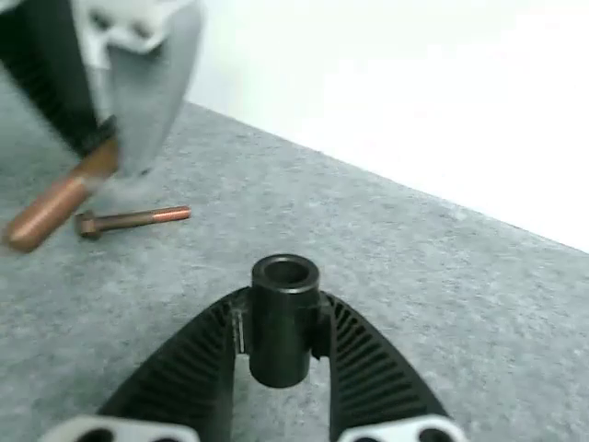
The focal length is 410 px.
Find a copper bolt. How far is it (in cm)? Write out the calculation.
Location: (90, 226)
Edge pixels: (76, 225), (176, 220)
Span in the image = √((176 - 76)² + (225 - 220)²) = 100 px
Actual span ≈ 6.4 cm
Depth = focal length × actual span / span in the image = 410 × 6.4 / 100 = 26.2 cm
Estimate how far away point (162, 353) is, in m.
0.09
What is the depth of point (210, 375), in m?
0.09
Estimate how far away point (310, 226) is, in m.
0.33
